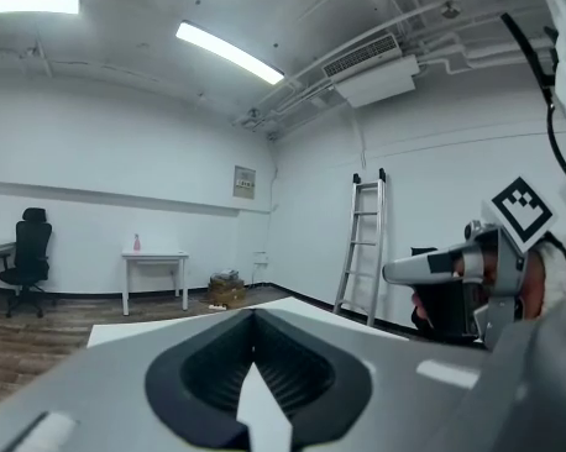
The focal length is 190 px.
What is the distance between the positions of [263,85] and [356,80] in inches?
46.54

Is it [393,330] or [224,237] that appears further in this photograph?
[224,237]

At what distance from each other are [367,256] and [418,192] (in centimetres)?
86.2

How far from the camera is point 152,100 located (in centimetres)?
176.2

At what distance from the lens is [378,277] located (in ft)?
5.800

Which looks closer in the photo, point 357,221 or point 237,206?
point 357,221

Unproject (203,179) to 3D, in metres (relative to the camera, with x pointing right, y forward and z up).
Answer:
(-1.081, 2.358, 0.645)

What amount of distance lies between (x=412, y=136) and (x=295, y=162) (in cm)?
164.1

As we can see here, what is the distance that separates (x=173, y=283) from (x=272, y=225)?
1.789 m

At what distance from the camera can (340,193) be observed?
2352 millimetres

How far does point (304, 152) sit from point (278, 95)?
90.8cm

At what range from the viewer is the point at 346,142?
230.4 centimetres

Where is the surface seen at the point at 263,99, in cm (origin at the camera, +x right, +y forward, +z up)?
(-19.8, 213.2, 164.1)

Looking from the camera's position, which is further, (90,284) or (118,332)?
(90,284)

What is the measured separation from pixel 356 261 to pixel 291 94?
7.509ft

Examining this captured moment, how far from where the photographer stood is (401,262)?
0.197 m

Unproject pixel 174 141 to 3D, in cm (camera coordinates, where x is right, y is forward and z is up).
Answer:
(-137.6, 204.0, 112.2)

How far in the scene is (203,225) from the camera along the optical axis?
244.0 centimetres

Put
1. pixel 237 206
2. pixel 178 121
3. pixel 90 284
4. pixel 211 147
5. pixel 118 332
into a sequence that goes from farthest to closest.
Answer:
1. pixel 237 206
2. pixel 211 147
3. pixel 178 121
4. pixel 90 284
5. pixel 118 332

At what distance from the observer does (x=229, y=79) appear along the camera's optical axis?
6.337ft

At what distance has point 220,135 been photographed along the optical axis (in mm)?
2503

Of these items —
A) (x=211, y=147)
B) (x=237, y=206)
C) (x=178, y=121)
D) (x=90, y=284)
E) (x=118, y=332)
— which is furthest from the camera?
(x=237, y=206)

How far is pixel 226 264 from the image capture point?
271.0cm
